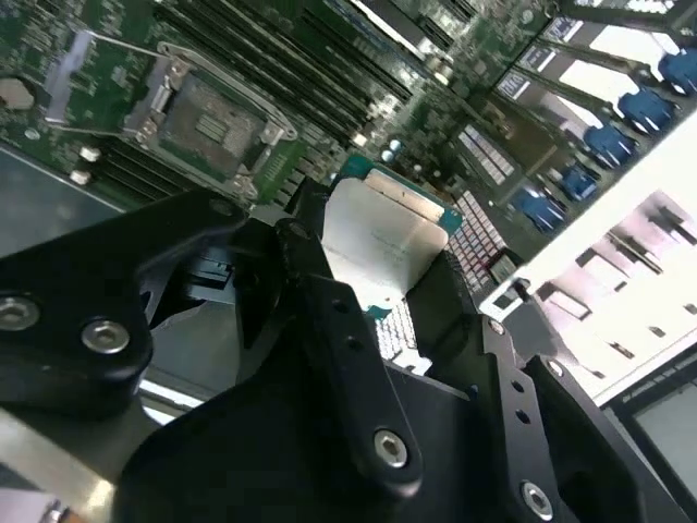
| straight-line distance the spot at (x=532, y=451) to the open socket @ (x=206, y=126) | 28.8 cm. |
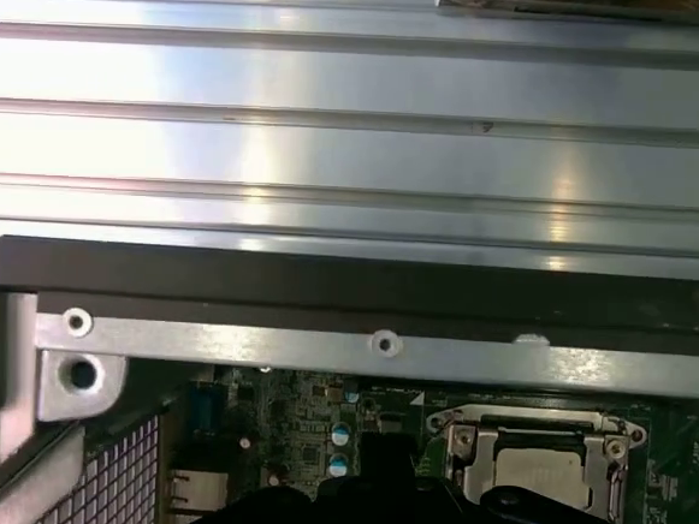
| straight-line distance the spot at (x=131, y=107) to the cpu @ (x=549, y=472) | 26.8 cm. |
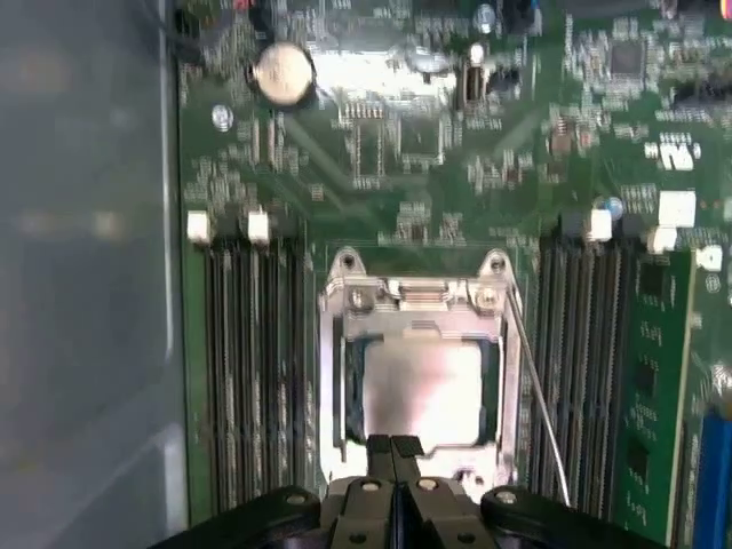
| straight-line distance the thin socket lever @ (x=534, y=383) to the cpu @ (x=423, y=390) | 4.4 cm. |
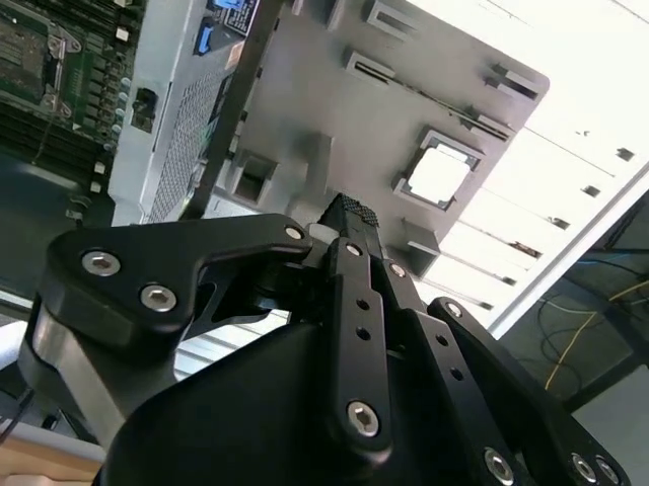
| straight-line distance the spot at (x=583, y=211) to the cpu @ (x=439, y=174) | 15.7 cm. |
